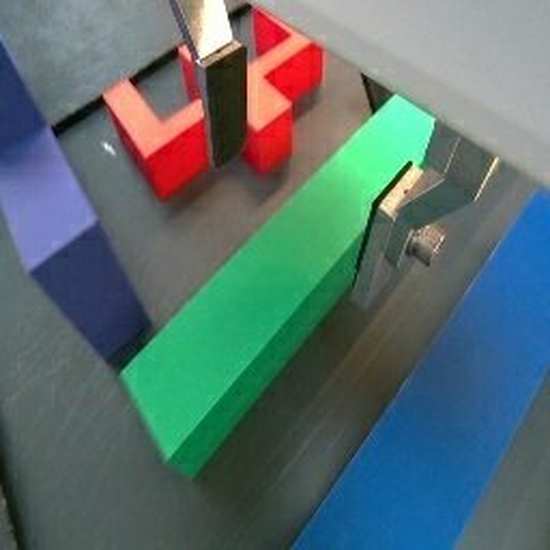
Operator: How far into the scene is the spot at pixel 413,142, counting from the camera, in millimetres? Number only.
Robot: 191
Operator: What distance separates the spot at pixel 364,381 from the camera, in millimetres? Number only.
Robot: 172
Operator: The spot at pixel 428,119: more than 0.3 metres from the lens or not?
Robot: no
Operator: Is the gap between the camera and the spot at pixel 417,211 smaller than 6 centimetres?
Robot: no
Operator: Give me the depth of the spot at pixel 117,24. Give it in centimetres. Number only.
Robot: 27.6
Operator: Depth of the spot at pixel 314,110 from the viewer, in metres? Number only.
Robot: 0.265
